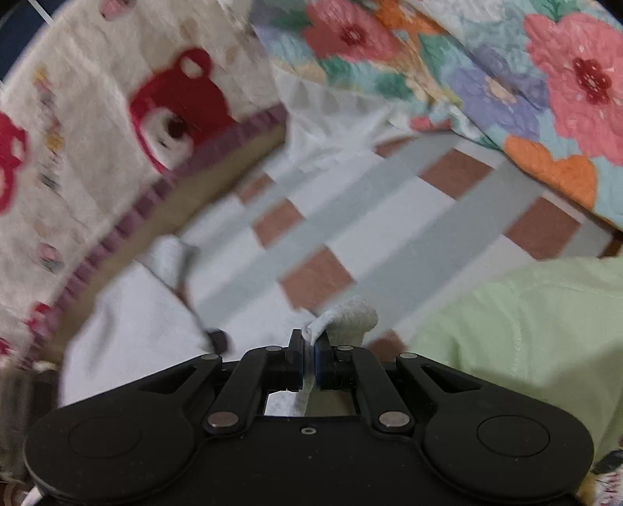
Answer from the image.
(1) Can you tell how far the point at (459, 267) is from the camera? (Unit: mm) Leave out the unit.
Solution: 231
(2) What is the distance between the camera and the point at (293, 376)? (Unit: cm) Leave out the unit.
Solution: 9.4
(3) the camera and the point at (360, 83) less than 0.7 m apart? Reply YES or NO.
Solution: YES
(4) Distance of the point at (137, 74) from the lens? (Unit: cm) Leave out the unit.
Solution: 35.0
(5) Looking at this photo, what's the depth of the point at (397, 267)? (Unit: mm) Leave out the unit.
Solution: 265
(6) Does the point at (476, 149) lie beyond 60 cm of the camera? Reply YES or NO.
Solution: NO
